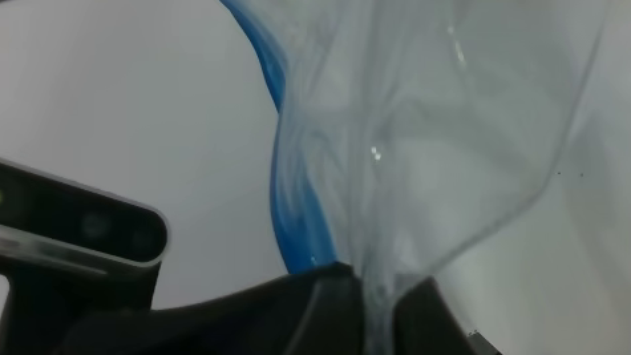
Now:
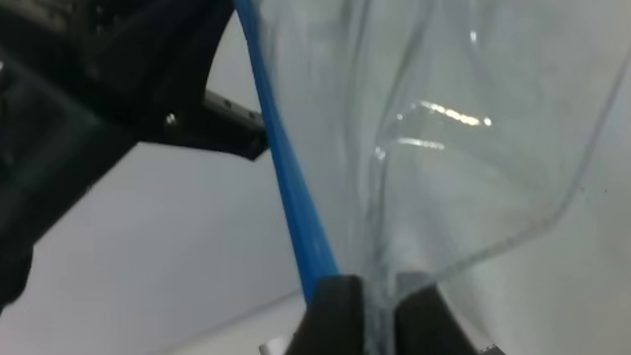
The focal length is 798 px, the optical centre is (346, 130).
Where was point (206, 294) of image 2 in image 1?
[189, 281]
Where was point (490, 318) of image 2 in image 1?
[473, 304]
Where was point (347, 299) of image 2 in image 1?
on the gripper
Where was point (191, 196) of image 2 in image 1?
[174, 183]
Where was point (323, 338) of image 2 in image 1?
on the gripper
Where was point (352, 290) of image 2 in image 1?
on the gripper
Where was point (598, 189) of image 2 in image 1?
[578, 174]
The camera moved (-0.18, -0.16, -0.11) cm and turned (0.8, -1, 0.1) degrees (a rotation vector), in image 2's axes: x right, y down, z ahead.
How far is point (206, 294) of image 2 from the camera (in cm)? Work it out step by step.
Same point in image 1: (189, 281)
Lens distortion: small
Without the rotation = (189, 281) rotated by (-0.8, 1, -0.1) degrees = (203, 292)
Shift in x = 203 - 206 = -3 px, too small to triangulate
Depth by eye: about 79.6 cm
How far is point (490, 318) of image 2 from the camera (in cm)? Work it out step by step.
Same point in image 1: (473, 304)
Lens distortion: small
Without the rotation = (473, 304) rotated by (-0.8, 1, -0.1) degrees = (488, 316)
Shift in x = 488 - 490 = -2 px, too small to triangulate
Depth by eye: about 59.4 cm
